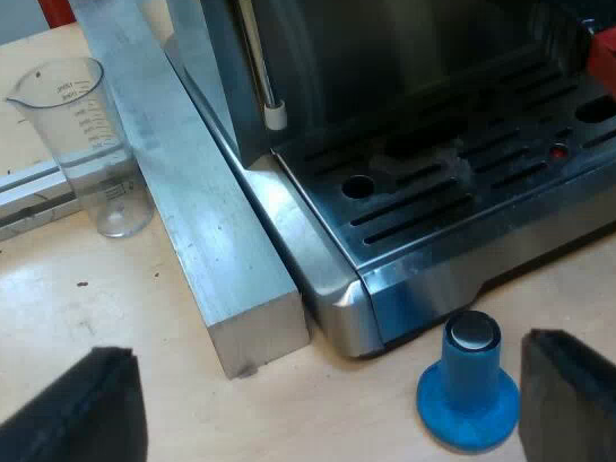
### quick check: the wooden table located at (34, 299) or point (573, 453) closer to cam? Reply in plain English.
From the camera's viewpoint, the closer of the wooden table located at (34, 299) and point (573, 453) is point (573, 453).

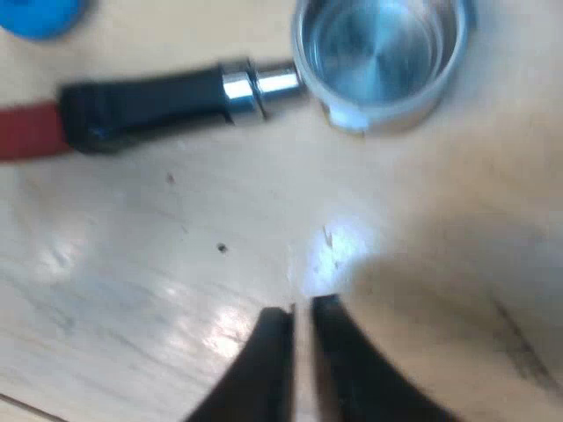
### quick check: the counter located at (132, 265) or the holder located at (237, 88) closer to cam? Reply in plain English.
From the camera's viewpoint, the closer of the counter located at (132, 265) and the holder located at (237, 88) is the holder.

